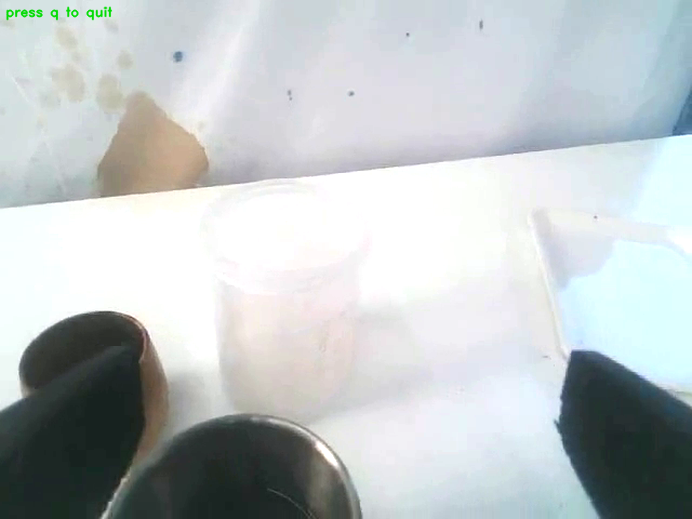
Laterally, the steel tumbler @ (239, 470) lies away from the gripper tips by 1.9 in to the left.
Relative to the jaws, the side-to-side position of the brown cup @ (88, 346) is 6.5 in to the left.
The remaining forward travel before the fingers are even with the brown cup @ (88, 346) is 7.6 in.
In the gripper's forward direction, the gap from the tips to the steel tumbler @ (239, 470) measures 3.4 in.
